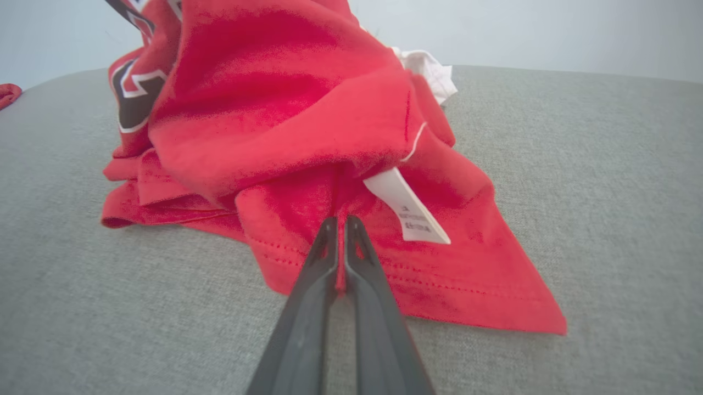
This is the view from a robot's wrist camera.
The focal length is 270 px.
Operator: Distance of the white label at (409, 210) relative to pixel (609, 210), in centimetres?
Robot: 11.8 cm
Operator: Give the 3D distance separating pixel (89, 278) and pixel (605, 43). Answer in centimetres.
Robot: 63.6 cm
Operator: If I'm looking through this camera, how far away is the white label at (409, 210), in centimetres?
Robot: 10.7 cm
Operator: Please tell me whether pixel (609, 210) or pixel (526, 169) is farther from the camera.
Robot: Pixel (526, 169)
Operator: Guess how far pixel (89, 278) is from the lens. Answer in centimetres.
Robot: 13.8 cm
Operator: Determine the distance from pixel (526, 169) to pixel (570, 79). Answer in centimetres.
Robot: 17.9 cm
